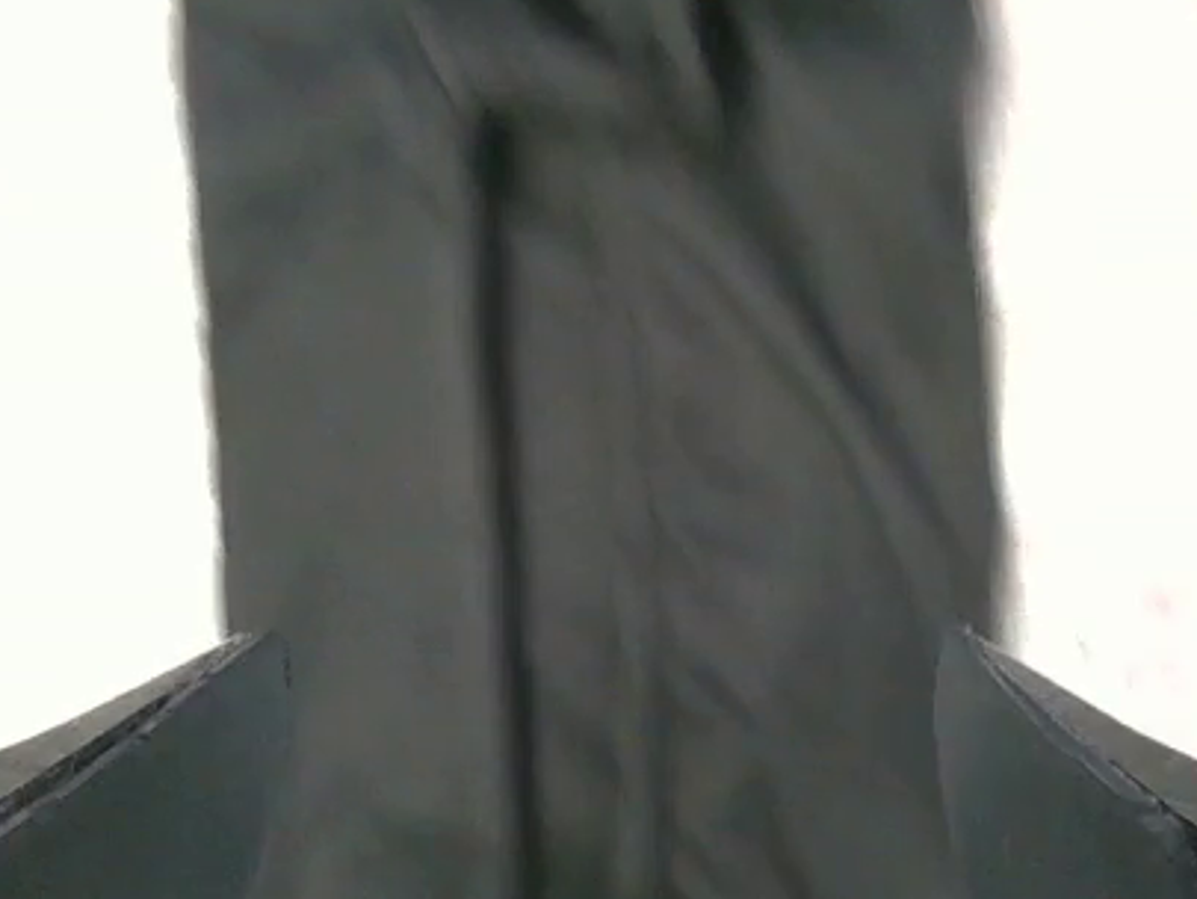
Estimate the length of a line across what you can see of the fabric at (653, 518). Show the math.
Actual span ≈ 23.7 cm
Opposite edges: (223, 534), (997, 507)
Apparent span = sqrt((997 - 223)^2 + (534 - 507)^2) = 774 px
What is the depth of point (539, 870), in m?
0.359
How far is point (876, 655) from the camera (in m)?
0.320
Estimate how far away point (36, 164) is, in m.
0.371
